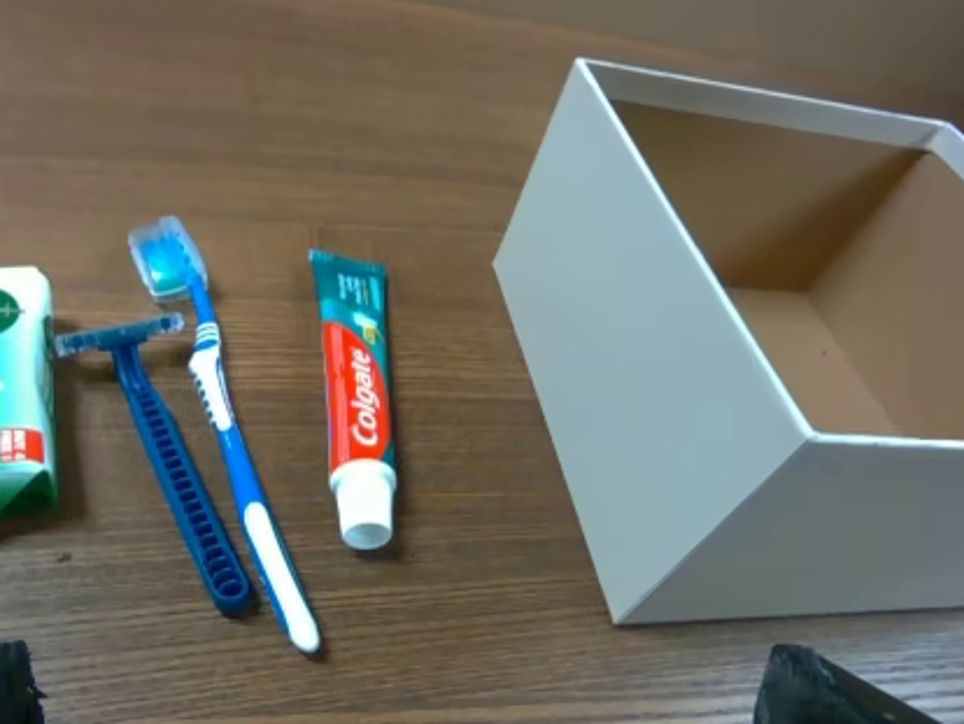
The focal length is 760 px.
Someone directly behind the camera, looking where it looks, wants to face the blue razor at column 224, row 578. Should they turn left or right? left
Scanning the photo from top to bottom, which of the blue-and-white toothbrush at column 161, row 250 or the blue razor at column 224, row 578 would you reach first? the blue-and-white toothbrush
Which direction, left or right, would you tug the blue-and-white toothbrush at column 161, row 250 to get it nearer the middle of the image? right
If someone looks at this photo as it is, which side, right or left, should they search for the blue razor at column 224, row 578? left
